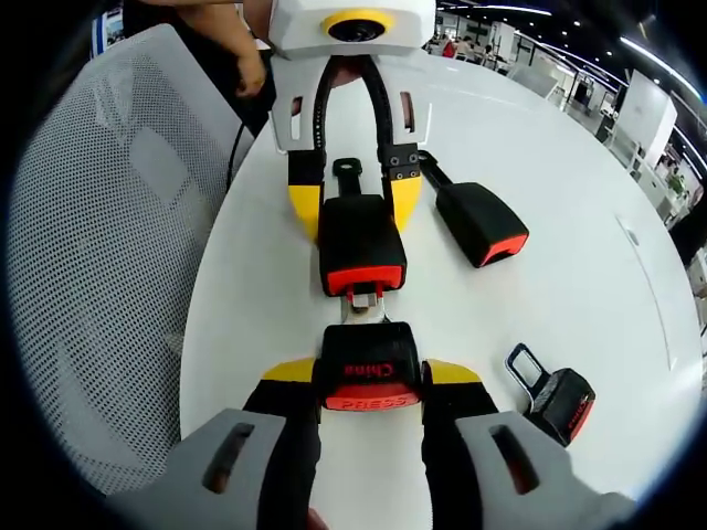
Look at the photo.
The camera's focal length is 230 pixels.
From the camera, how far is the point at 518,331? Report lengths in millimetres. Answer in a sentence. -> The distance from the camera to the point at 518,331 is 137 millimetres.
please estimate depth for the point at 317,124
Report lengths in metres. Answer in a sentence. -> Looking through the camera, the point at 317,124 is about 0.121 metres away.
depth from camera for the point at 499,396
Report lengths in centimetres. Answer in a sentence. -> From where the picture was taken, the point at 499,396 is about 11.3 centimetres away.
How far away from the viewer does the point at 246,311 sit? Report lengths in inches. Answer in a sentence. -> Measured from the camera, the point at 246,311 is 5.6 inches away.
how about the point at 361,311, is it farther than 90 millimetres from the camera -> yes
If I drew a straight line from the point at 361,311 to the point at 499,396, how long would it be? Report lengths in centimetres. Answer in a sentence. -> The segment joining the point at 361,311 and the point at 499,396 has a length of 10.9 centimetres.
